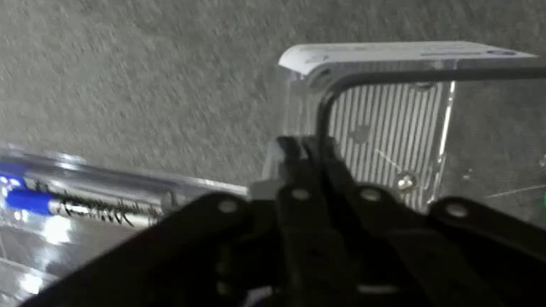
<question>how far away is the surface at 208,56 from the camera in this shot
In mm, please. Roughly is fine.</question>
<answer>292 mm</answer>
<question>What's the camera depth reading for the surface at 34,15 in mm? Roughly is fine.</question>
<answer>325 mm</answer>
<question>Is the surface at 102,120 less than 600 mm out from the lens? (yes/no)</question>
<answer>Yes</answer>
<question>Distance of the surface at 405,41 from the lens in mm? Roughly is fine.</question>
<answer>252 mm</answer>
<question>How far apart are the surface at 204,62 and the surface at 294,227 in real space, point to point in mm? Roughly is fine.</question>
<answer>202 mm</answer>
<question>Can you see whether the surface at 204,62 or the surface at 294,227 is farther from the camera?</question>
<answer>The surface at 204,62</answer>
<question>So how far away from us is the surface at 405,260 in this picture in mm? Roughly is fine.</question>
<answer>100 mm</answer>
